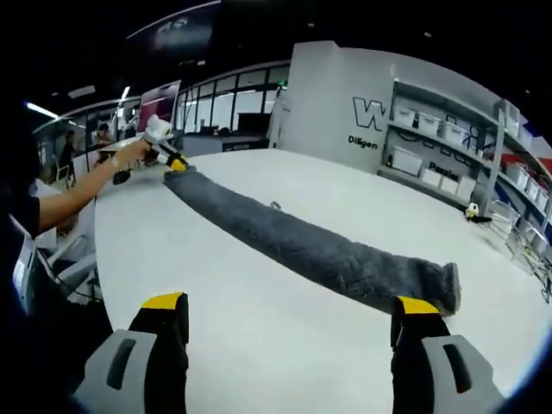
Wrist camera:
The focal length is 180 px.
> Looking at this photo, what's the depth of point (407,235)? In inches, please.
Roughly 14.3 inches
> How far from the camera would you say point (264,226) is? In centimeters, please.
Roughly 28.0 centimeters
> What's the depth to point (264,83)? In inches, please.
Roughly 131.9 inches
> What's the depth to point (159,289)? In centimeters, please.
Roughly 16.4 centimeters
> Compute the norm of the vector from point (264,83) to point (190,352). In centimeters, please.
Roughly 453.0 centimeters
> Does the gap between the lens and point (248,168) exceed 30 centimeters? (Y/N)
Y
